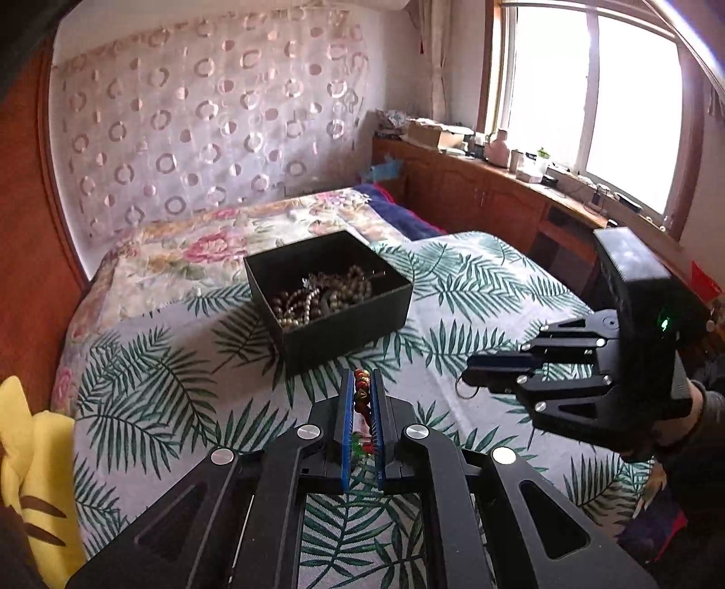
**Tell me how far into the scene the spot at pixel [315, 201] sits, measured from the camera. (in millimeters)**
It's about 1319 mm away.

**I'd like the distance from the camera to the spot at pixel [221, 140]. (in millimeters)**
Roughly 1455 mm from the viewpoint.

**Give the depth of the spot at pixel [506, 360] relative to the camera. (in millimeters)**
It's 185 mm away.

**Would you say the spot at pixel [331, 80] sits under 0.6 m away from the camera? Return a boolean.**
False

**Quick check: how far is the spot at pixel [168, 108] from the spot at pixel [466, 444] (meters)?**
Around 2.127 m.

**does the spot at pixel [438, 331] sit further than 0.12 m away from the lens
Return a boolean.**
True

